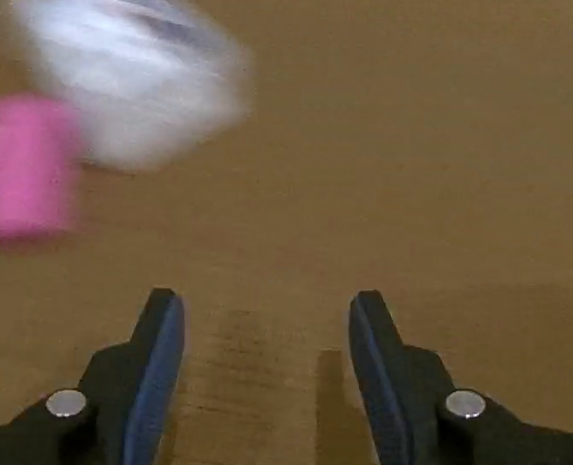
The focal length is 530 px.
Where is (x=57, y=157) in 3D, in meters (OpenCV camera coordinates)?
(-0.097, -0.029, 0.206)

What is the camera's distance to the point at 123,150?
21.3 centimetres

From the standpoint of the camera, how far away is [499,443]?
70 mm

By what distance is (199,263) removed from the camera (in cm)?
19.2

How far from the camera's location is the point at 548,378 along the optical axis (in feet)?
0.55

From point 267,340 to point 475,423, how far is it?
0.361 ft

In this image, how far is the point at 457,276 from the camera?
0.623ft

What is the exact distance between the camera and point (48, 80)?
22.4 cm

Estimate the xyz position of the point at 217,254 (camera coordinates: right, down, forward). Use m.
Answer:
(-0.026, 0.008, 0.194)

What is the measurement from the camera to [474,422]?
74mm

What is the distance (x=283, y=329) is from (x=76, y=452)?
0.11m

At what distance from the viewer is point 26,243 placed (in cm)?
19.0

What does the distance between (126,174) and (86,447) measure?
0.500 ft

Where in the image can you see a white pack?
(136, 67)
